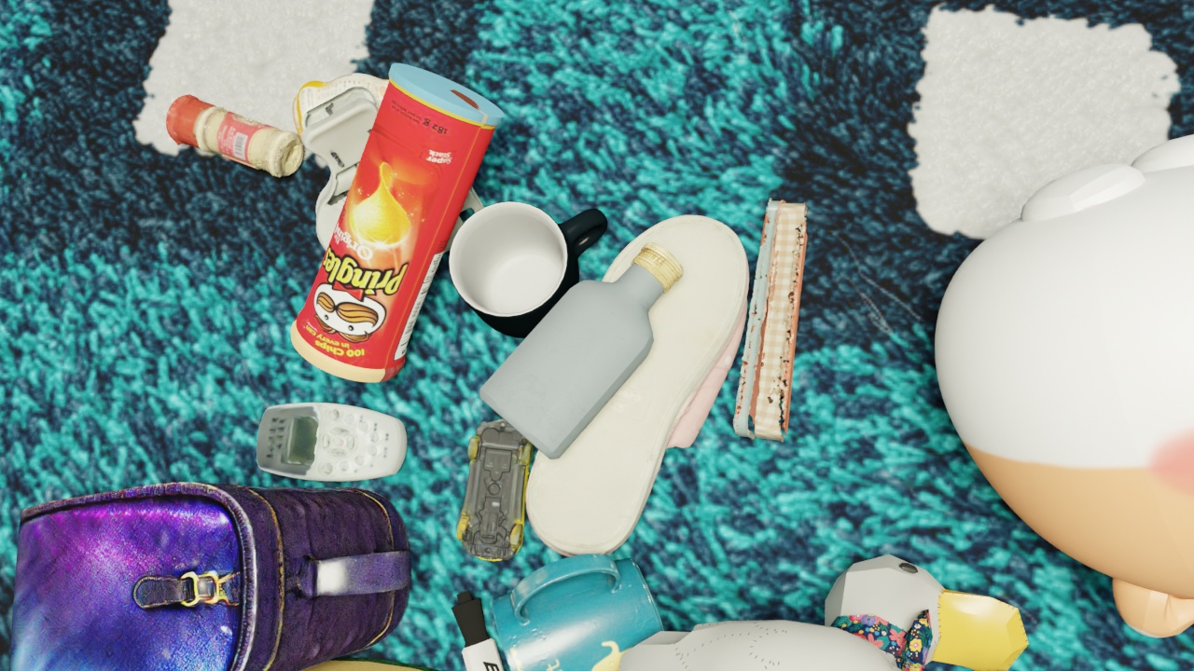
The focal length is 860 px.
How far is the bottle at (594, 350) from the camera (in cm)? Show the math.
Edge pixels: (669, 252), (514, 429)
Real size across the line of sight: about 16.4 cm
Size in pixels = sqrt((669 - 514)^2 + (429 - 252)^2) = 235 px
Depth = focal length * real size / size in pixels = 860 * 16.4 / 235 = 60.0 cm
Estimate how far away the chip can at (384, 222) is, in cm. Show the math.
Edge pixels: (421, 68), (310, 363)
Real size across the line of sight: about 22.7 cm
Size in pixels = sqrt((421 - 310)^2 + (363 - 68)^2) = 315 px
Depth = focal length * real size / size in pixels = 860 * 22.7 / 315 = 62.0 cm
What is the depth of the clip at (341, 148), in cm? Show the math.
Edge pixels: (315, 204), (483, 204)
Real size across the line of sight: about 13.1 cm
Size in pixels = 483 - 315 = 168 px
Depth = focal length * real size / size in pixels = 860 * 13.1 / 168 = 67.1 cm
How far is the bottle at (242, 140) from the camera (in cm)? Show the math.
Edge pixels: (167, 113), (302, 162)
Real size across the line of sight: about 12.0 cm
Size in pixels = sqrt((302 - 167)^2 + (162 - 113)^2) = 144 px
Depth = focal length * real size / size in pixels = 860 * 12.0 / 144 = 71.7 cm
